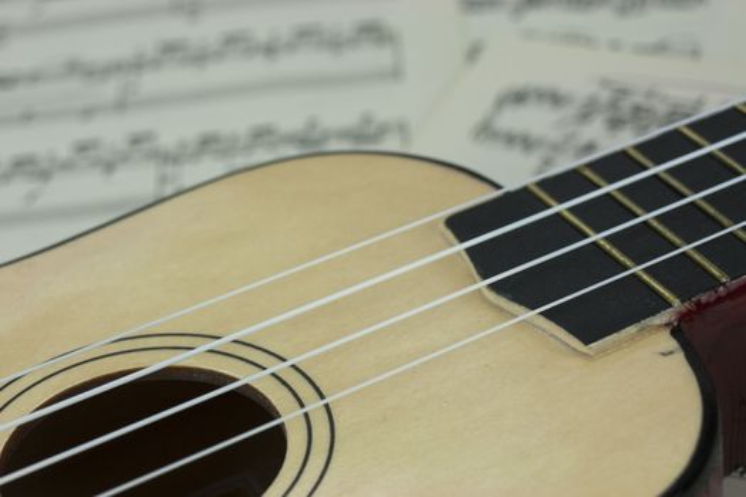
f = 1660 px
The span of the gold fret wire located at (x=606, y=246) from edge to edge is two millimetres.
